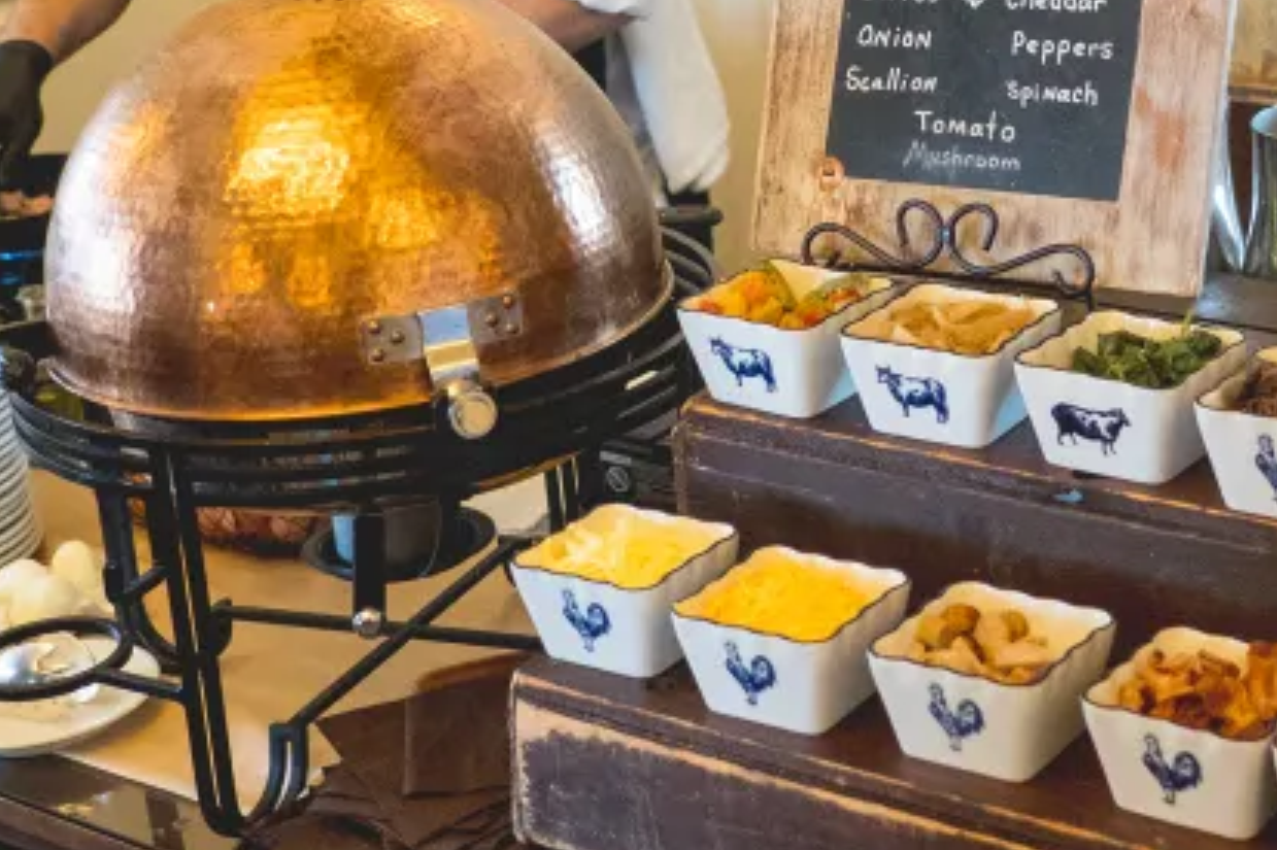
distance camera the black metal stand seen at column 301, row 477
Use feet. Approximately 8.1 ft.
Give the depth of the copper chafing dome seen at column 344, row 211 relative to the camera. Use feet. Approximately 8.1 ft.
